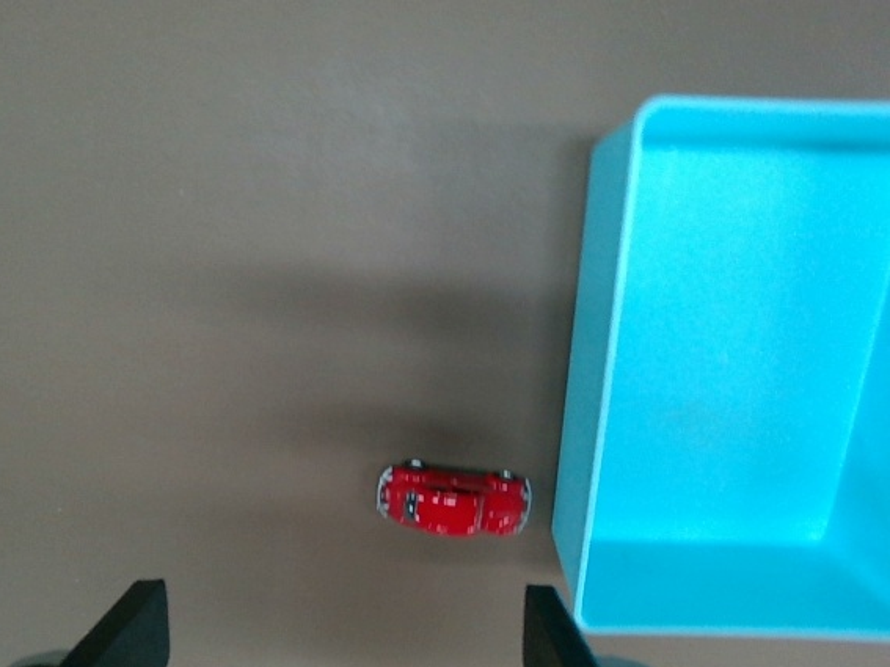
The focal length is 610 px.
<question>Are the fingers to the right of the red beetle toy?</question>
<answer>no</answer>
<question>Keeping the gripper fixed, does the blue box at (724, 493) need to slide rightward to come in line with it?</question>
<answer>no</answer>
